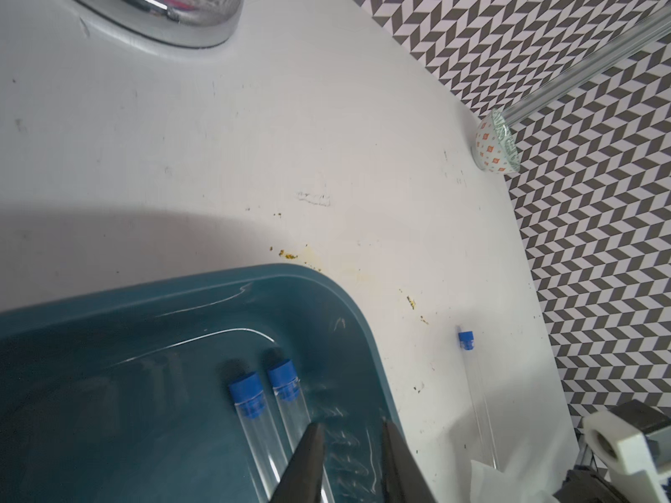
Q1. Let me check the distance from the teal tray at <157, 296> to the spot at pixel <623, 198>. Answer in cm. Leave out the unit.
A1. 80.7

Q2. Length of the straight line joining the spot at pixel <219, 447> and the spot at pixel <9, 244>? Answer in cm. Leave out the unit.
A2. 12.7

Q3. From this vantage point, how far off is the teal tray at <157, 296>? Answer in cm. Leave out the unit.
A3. 8.9

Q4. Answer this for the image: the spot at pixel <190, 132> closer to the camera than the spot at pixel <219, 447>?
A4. Nope

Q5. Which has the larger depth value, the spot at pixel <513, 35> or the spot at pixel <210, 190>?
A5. spot at pixel <513, 35>

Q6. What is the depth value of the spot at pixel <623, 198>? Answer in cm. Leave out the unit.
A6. 57.3

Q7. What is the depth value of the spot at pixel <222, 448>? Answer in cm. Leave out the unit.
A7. 14.3

